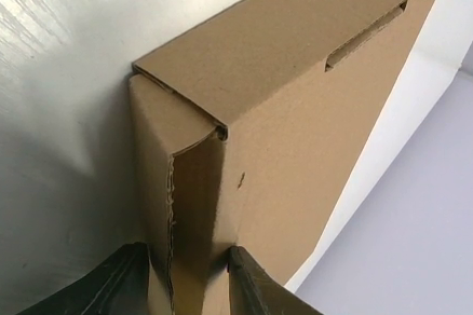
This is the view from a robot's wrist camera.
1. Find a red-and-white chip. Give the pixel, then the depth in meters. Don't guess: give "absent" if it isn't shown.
absent
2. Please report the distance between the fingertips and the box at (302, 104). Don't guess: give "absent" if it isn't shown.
0.064 m
